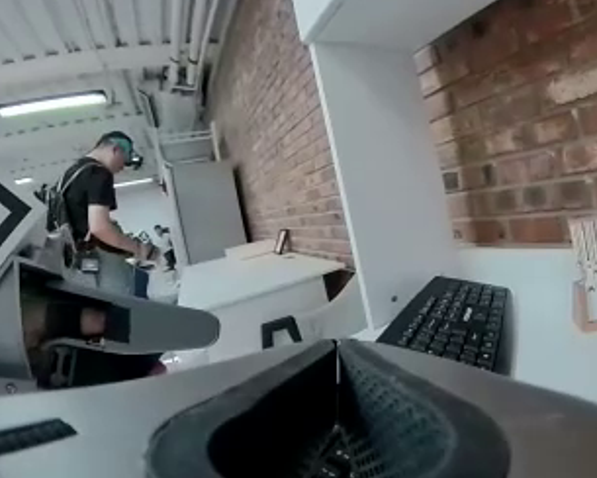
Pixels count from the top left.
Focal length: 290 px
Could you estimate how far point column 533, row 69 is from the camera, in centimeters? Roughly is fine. 36 cm.
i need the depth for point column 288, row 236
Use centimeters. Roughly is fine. 172 cm.
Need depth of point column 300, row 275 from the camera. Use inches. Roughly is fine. 45 in.
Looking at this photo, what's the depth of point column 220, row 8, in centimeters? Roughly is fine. 186 cm.
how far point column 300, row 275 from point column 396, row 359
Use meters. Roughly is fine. 1.05 m.
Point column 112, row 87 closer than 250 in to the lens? Yep.
